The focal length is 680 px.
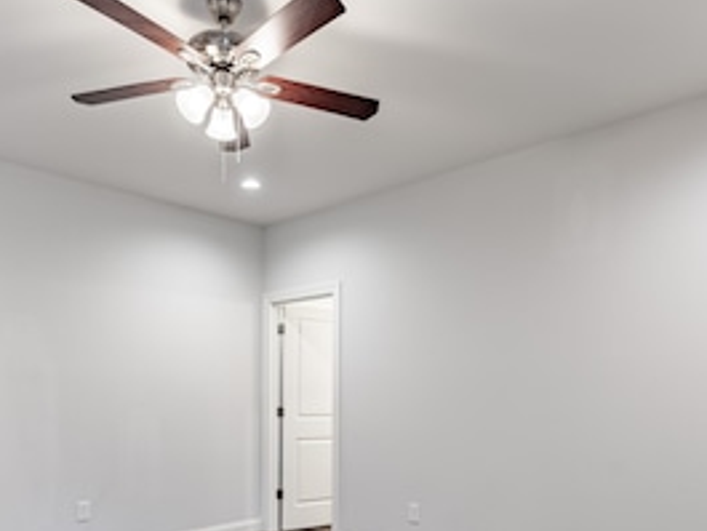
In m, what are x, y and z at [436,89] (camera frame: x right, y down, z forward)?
(0.36, -0.79, 3.41)

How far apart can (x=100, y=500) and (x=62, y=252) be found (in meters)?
1.67

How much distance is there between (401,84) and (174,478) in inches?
124

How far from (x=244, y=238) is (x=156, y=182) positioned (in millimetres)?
1117

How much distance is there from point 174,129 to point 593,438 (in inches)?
111

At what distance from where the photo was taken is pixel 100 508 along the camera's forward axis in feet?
13.9

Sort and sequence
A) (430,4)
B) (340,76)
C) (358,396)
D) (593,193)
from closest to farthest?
(430,4)
(340,76)
(593,193)
(358,396)

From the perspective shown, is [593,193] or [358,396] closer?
[593,193]

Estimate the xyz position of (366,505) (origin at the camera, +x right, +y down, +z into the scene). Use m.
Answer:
(0.08, 1.74, 4.68)

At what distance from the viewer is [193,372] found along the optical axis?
5.02m

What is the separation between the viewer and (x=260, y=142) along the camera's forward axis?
3968 millimetres

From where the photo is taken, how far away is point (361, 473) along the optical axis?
4761mm

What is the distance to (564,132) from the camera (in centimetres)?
403

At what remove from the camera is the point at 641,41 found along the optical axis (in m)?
3.06

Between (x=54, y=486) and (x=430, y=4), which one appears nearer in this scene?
(x=430, y=4)

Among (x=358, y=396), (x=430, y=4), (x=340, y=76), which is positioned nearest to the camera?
(x=430, y=4)

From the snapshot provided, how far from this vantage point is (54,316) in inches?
168

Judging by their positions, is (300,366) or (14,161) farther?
(300,366)

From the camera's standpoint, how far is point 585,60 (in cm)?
320

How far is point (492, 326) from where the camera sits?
4264 mm

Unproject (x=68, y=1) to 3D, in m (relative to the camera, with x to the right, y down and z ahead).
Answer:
(-1.06, -0.94, 2.58)

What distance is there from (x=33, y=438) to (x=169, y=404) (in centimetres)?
104

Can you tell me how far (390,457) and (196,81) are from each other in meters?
3.02
